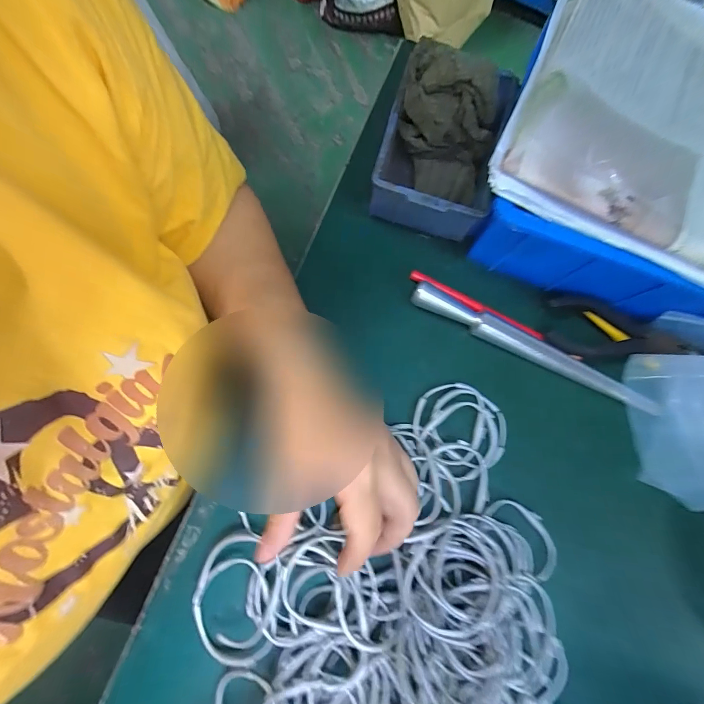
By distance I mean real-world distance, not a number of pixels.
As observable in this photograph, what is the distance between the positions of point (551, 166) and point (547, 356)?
14.7 centimetres

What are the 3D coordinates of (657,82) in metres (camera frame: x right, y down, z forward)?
(0.216, -0.191, 0.238)

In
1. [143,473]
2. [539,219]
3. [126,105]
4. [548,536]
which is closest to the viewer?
[126,105]

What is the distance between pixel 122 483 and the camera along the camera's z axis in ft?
0.64

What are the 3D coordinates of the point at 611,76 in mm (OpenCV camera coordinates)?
(175, -186, 227)

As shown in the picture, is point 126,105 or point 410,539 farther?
point 410,539

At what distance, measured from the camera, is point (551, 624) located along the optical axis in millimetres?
253

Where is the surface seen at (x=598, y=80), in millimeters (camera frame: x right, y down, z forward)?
(164, -180, 224)

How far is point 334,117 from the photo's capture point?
1.15 metres

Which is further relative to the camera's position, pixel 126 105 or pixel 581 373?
pixel 581 373

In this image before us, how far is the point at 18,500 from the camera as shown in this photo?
15.3 centimetres

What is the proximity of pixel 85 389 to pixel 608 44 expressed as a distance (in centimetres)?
38.8

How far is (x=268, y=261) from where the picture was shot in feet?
0.81

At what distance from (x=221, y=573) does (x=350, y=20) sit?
5.715 ft

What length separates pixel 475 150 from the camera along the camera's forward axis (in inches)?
11.60

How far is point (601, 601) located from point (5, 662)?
0.39 m

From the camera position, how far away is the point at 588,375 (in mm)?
289

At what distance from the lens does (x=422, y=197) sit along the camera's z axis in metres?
0.26

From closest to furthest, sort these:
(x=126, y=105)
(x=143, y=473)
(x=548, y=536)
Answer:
(x=126, y=105) → (x=143, y=473) → (x=548, y=536)

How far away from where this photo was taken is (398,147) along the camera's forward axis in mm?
304

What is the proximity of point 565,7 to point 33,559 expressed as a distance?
475 millimetres

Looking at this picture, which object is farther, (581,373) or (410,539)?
(581,373)

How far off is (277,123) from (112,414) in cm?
132.2
